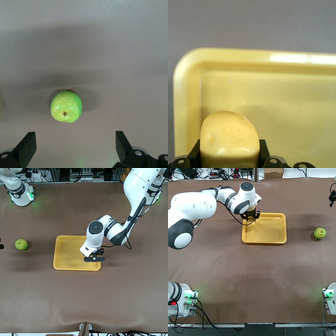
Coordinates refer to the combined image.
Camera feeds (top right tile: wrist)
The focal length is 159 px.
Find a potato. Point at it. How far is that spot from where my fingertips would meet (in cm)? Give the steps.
Where the fingertips would meet: pixel (231, 154), depth ≈ 16.4 cm
Potato: pixel (228, 137), depth ≈ 14.0 cm
Ahead = object depth − fingertip depth = 14.0 − 16.4 = -2.4 cm
Right of the fingertips ≈ -0.1 cm
Down from the fingertips ≈ -2.4 cm
Distance = √(ahead² + right² + down²) = √((-2.4)² + (-0.1)² + (-2.4)²) = 3.4 cm
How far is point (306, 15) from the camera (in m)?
0.198
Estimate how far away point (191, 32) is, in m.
0.194
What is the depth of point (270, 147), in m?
0.221
